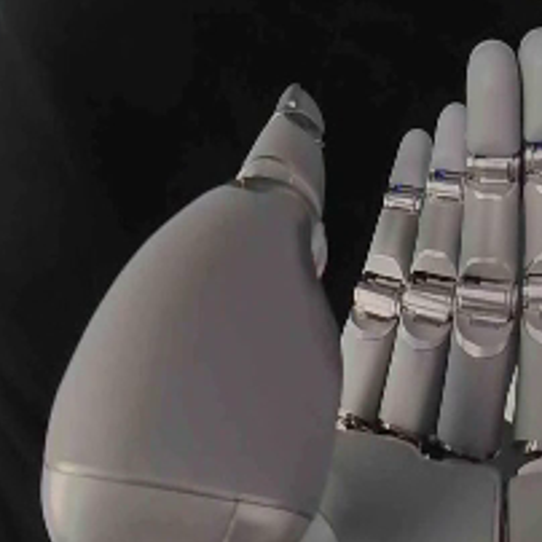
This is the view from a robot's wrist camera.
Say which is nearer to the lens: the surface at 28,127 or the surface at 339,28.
the surface at 339,28
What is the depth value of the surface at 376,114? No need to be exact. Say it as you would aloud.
sixty centimetres
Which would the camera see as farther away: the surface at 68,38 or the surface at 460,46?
the surface at 68,38
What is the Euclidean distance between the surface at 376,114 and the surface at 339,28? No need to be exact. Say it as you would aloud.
seventeen centimetres
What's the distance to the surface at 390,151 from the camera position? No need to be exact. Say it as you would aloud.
sixty centimetres
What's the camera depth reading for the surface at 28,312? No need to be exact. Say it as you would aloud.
seventy-five centimetres
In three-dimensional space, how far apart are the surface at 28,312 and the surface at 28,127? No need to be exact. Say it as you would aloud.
thirty-nine centimetres
